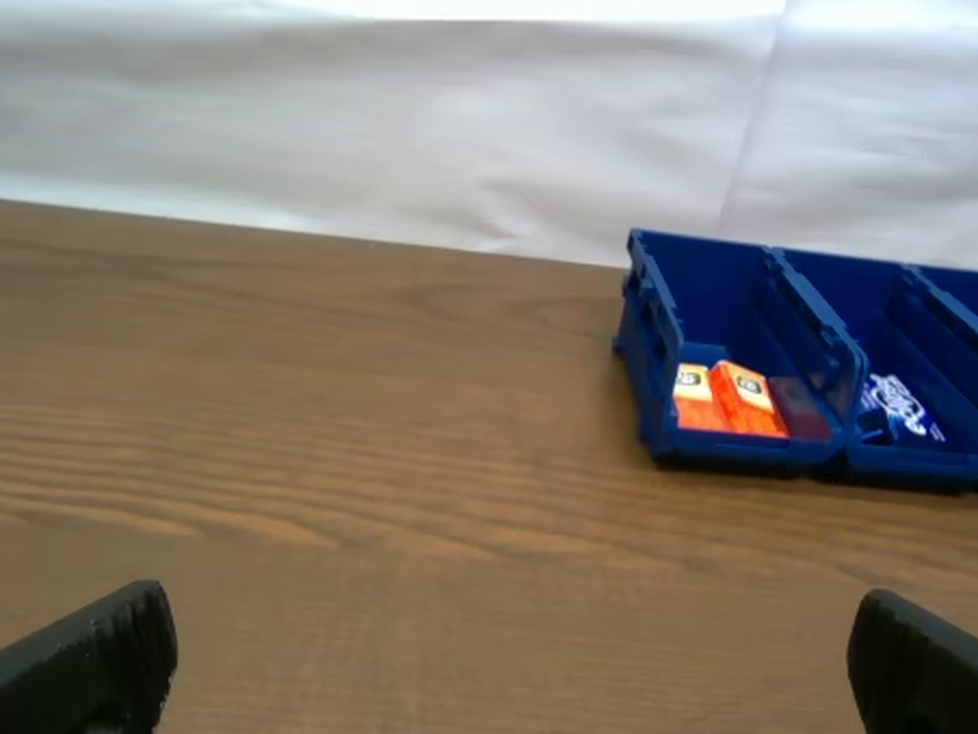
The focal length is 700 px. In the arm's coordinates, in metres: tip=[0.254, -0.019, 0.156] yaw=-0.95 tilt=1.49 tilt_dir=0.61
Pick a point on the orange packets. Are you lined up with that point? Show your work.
Orange packets: at (730, 397)
Going straight down, the gripper lands: below the image
Error right in the image: about 0.144 m
Error up in the image: about 0.281 m
Image right, in the arm's axes = (cos(yaw), sin(yaw)) = (cos(-0.95), sin(-0.95)) = (0.582, -0.813)
Image up, in the arm's axes = (-sin(yaw), cos(yaw)) = (0.813, 0.582)
Move = error right * image right + error up * image up = 0.144 * (0.582, -0.813) + 0.281 * (0.813, 0.582) = (0.312, 0.046) m
New position = tip + move = (0.254, -0.019) + (0.312, 0.046) = (0.566, 0.027) m
Length of the move = sqrt(0.312^2 + 0.046^2) = 0.315 m
Lined up (within 0.02 m)? 0.315 >= 0.02, so no
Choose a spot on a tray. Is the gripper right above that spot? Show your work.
Tray: at (946, 351)
Going straight down, the gripper lands: below the image
Error right in the image: about 0.280 m
Error up in the image: about 0.316 m
Image right, in the arm's axes = (cos(yaw), sin(yaw)) = (cos(-0.95), sin(-0.95)) = (0.582, -0.813)
Image up, in the arm's axes = (-sin(yaw), cos(yaw)) = (0.813, 0.582)
Move = error right * image right + error up * image up = 0.280 * (0.582, -0.813) + 0.316 * (0.813, 0.582) = (0.420, -0.044) m
New position = tip + move = (0.254, -0.019) + (0.420, -0.044) = (0.674, -0.063) m
Length of the move = sqrt(0.420^2 + (-0.044)^2) = 0.422 m
Lined up (within 0.02 m)? 0.422 >= 0.02, so no
